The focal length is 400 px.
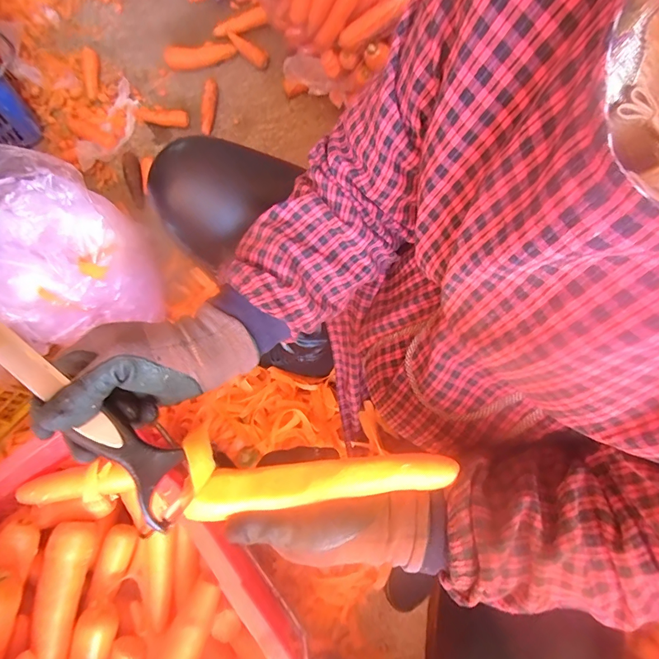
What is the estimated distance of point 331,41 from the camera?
2.709ft

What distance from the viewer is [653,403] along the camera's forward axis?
209 mm

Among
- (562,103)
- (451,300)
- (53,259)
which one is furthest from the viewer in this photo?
(53,259)

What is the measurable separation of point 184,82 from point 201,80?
0.046 metres

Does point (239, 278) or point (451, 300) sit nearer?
point (451, 300)

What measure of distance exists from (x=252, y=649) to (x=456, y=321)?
1.632 feet

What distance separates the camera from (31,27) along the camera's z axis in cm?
118.7

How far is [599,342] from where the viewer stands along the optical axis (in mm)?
191

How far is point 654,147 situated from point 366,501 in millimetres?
277

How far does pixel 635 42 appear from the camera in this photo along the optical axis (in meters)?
0.159

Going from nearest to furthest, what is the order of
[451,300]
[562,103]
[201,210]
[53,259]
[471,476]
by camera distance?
[562,103]
[451,300]
[471,476]
[201,210]
[53,259]

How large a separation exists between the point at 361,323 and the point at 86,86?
1.114m

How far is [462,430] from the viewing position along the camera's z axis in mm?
370

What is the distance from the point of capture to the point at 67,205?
604 millimetres

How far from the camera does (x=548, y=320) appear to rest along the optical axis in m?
0.209

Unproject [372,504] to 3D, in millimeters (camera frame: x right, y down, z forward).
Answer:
(34, 135, 310)

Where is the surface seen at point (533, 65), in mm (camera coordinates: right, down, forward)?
(100, -129, 196)

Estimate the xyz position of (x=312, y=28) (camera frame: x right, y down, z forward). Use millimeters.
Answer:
(-35, -614, 819)

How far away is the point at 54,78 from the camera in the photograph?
1.074 meters

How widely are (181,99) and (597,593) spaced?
129.3cm

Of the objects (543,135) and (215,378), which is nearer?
(543,135)

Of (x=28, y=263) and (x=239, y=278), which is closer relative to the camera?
(x=239, y=278)

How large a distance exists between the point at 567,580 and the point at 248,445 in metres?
0.526
